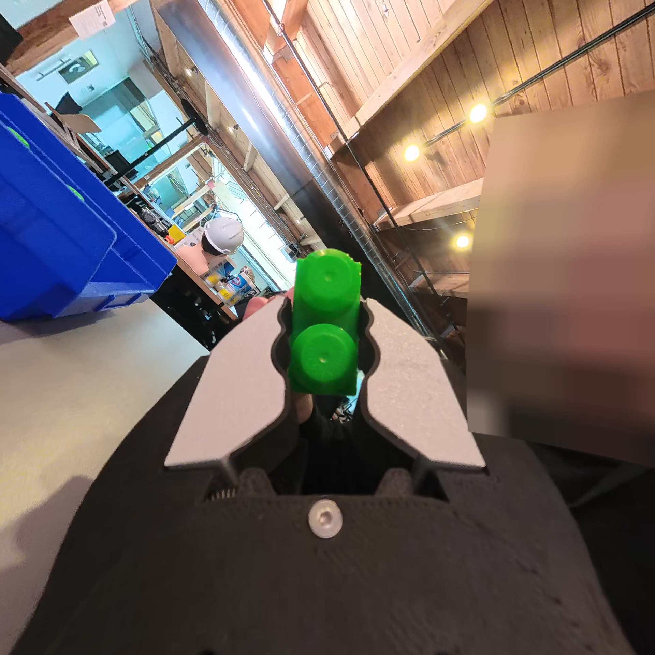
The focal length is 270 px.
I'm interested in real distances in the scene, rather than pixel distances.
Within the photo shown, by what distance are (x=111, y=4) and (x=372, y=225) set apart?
376.3cm

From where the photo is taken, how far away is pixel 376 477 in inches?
15.18

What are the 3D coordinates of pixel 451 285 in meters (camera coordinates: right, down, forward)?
(1.817, -0.617, 4.027)

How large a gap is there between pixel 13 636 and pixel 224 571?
0.429 ft

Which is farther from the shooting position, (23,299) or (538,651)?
(23,299)

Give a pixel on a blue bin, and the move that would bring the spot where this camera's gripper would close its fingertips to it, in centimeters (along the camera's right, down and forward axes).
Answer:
(53, 219), offset (-19.0, -6.4, 4.8)

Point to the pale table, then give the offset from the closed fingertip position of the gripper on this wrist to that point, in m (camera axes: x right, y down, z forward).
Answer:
(71,390), offset (-0.188, 0.056, 0.059)

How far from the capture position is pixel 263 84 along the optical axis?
3190 mm

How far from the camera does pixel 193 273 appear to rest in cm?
147.6

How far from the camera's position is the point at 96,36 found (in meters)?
4.484

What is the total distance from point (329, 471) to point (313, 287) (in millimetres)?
361

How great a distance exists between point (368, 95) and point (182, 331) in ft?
12.551

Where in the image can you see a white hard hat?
(223,232)

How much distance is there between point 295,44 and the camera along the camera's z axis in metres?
3.415

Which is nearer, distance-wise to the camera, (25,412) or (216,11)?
(25,412)

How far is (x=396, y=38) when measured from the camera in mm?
2498

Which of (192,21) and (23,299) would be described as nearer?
(23,299)

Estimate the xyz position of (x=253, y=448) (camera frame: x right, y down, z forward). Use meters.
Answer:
(-0.017, 0.029, 0.065)

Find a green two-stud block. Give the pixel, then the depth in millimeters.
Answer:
(328,280), 115 millimeters

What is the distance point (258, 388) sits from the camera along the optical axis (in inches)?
3.16

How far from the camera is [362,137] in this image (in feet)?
11.958
